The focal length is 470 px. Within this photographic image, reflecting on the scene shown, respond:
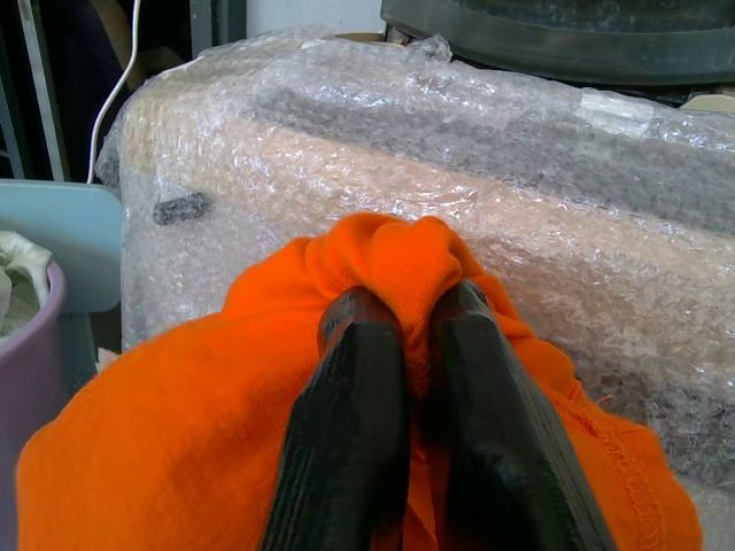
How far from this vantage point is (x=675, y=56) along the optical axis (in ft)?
1.50

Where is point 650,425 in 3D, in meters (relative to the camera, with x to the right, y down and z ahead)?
(0.128, 0.070, 0.207)

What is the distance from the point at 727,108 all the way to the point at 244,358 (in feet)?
1.76

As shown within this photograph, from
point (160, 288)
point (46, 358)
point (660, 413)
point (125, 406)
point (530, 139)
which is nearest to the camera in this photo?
point (125, 406)

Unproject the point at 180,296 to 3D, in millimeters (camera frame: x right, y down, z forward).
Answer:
(-129, 19, 325)

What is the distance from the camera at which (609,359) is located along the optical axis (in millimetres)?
207

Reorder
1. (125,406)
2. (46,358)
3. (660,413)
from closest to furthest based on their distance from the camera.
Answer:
(125,406)
(660,413)
(46,358)

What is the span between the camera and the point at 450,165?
0.23m

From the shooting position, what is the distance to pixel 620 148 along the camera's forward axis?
0.755ft

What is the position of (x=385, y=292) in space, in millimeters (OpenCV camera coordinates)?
(3, 4, 81)

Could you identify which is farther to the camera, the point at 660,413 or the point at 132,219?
the point at 132,219

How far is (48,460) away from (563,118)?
25.4 centimetres

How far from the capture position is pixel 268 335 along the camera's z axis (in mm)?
107

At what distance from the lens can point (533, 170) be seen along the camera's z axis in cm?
22.6

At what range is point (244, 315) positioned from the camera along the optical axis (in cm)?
12.0

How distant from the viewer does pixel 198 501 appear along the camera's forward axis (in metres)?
0.08

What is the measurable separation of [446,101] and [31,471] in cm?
23.9

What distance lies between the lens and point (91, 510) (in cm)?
8.6

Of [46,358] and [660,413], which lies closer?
[660,413]

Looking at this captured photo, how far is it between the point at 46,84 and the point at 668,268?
4.989ft

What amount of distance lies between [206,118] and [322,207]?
0.10 meters

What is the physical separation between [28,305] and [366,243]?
20.73 inches

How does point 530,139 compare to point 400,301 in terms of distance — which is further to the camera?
point 530,139
